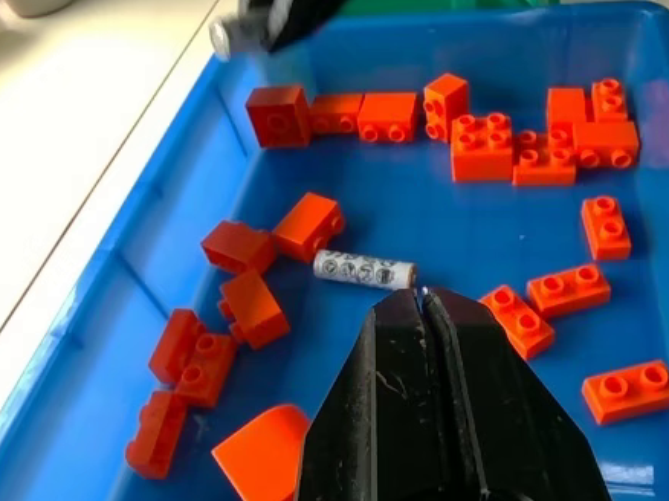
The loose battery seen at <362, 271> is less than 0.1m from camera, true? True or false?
false

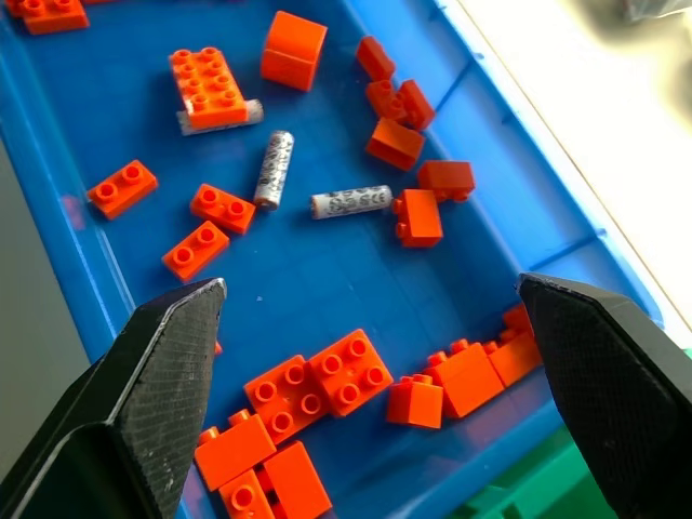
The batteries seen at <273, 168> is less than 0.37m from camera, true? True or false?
true

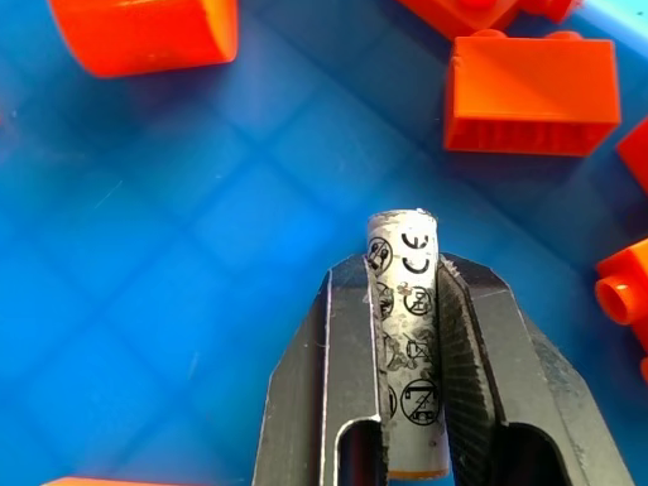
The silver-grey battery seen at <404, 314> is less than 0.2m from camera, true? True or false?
true

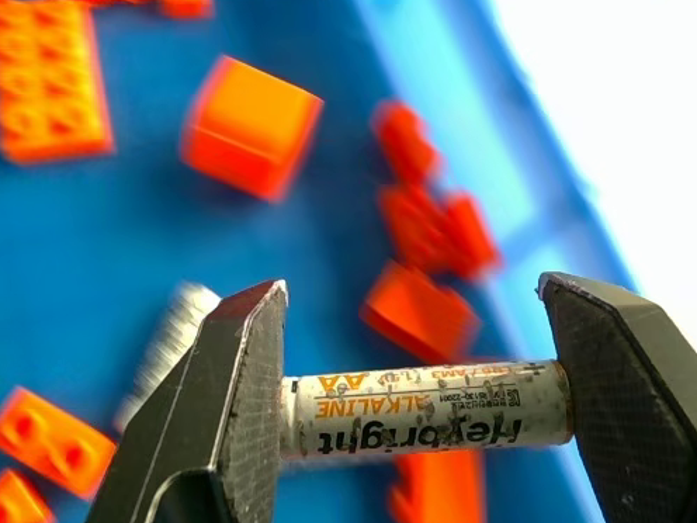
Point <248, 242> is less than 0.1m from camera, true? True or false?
false

